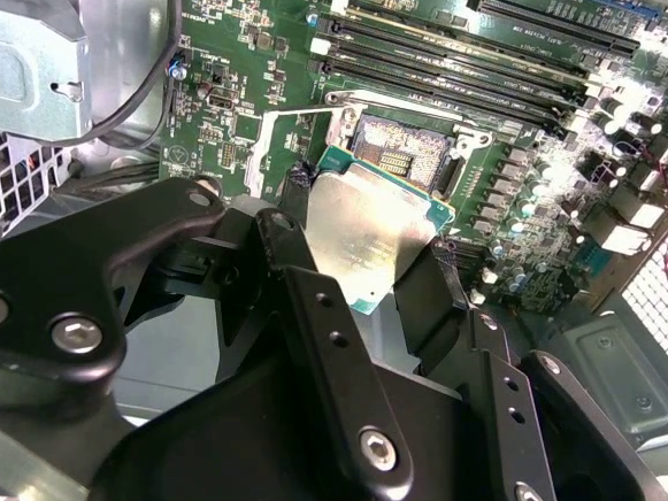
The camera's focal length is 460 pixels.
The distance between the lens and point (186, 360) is 231 mm.
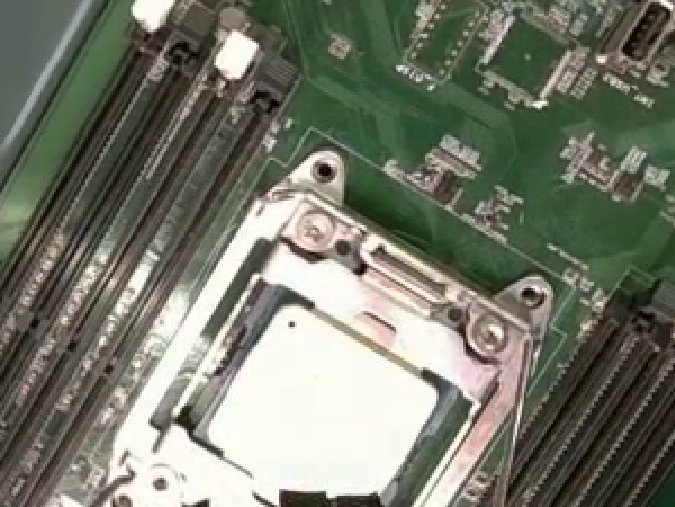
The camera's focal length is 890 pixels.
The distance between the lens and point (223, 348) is 208 mm.
